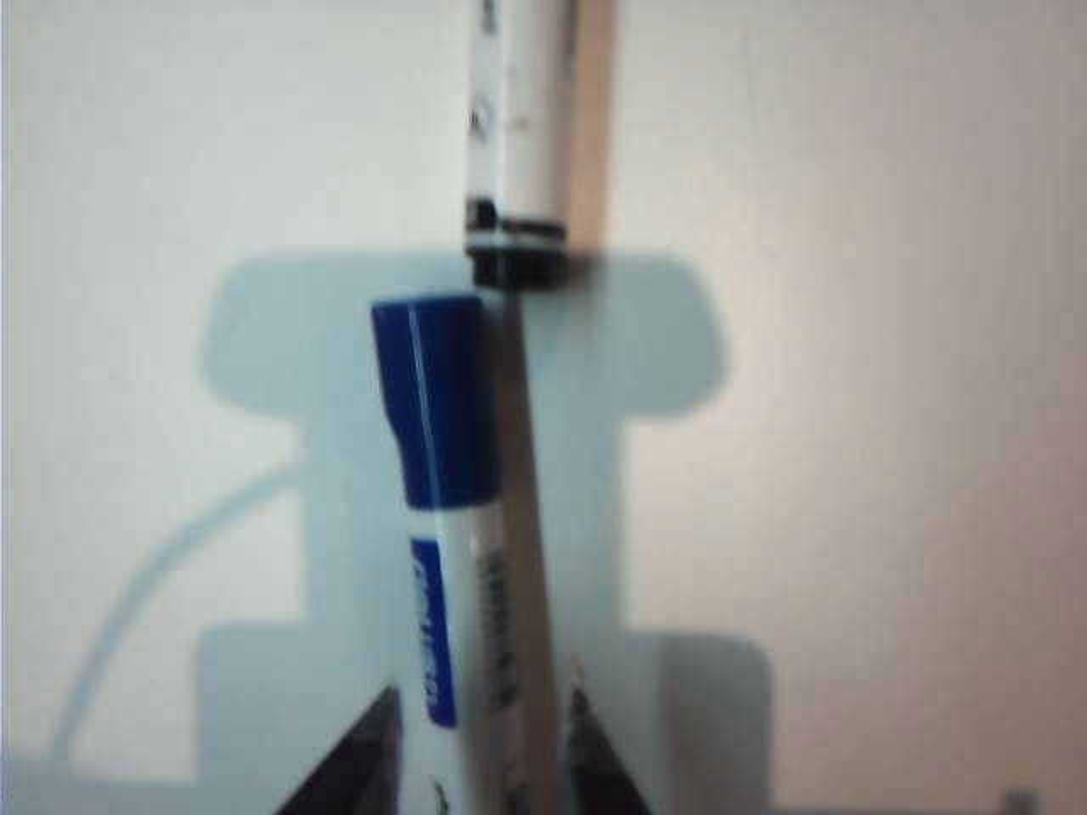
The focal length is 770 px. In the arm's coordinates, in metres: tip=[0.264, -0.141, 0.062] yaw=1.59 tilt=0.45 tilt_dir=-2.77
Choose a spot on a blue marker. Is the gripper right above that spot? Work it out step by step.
Blue marker: at (449, 562)
Going straight down, the gripper lands at: (527, 636)
Gap right in the picture ≈ -0.011 m
Gap up in the picture ≈ 0.013 m
Picture right, in the arm's axes = (cos(yaw), sin(yaw)) = (cos(1.59), sin(1.59)) = (-0.019, 1.000)
Picture up, in the arm's axes = (-sin(yaw), cos(yaw)) = (-1.000, -0.019)
Move = gap right × picture right + gap up × picture up = -0.011 × (-0.019, 1.000) + 0.013 × (-1.000, -0.019) = (-0.013, -0.011) m
Target = tip + move = (0.264, -0.141) + (-0.013, -0.011) = (0.251, -0.152) m
Distance to move = √((-0.013)² + (-0.011)²) = 0.017 m
Lined up (within 0.02 m)? 0.017 < 0.02, so yes
